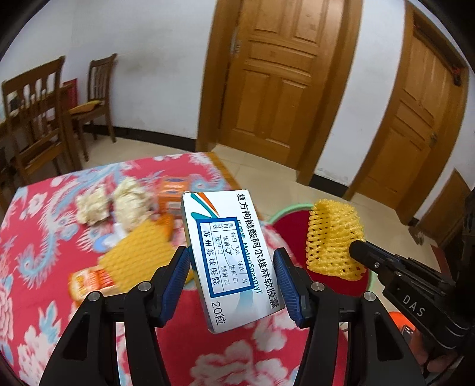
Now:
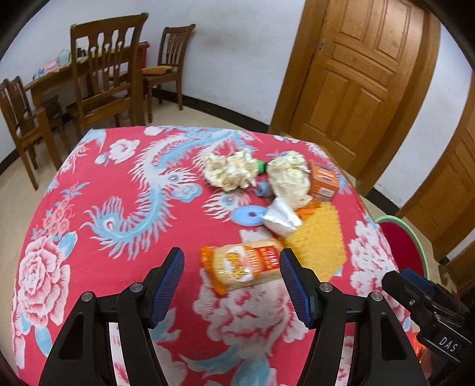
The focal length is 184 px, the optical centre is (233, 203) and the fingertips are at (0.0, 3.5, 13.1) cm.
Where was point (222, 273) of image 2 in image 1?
[73, 292]
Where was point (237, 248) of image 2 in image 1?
[84, 272]
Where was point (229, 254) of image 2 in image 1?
[78, 277]
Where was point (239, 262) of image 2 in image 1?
[83, 282]
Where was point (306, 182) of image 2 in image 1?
[134, 203]
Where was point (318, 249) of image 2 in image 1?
[128, 264]
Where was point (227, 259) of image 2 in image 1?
[77, 281]
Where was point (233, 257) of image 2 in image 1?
[80, 279]
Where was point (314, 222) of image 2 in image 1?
[131, 240]
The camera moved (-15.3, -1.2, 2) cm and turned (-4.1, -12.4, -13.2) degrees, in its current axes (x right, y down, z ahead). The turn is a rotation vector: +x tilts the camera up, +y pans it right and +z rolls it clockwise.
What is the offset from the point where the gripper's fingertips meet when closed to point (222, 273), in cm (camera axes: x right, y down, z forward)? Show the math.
Same point in image 1: (73, 292)
Lens distortion: too large to triangulate
Depth by eye ≈ 15.0 cm
Right of the camera ≈ -0.9 cm
Down from the camera ≈ 6.0 cm
Offset = (right, down, depth) - fingertips = (-0.9, 6.0, 15.0) - (0.0, 3.5, 13.1) = (-0.9, 2.5, 1.9) cm
Between the fingers? no
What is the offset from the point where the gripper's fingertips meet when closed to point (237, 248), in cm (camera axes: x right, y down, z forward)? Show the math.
Same point in image 1: (84, 272)
Lens distortion: too large to triangulate
Depth by eye ≈ 16.8 cm
Right of the camera ≈ 0.4 cm
Down from the camera ≈ 4.3 cm
Offset = (right, down, depth) - fingertips = (0.4, 4.3, 16.8) - (0.0, 3.5, 13.1) = (0.4, 0.8, 3.7) cm
Between the fingers? no
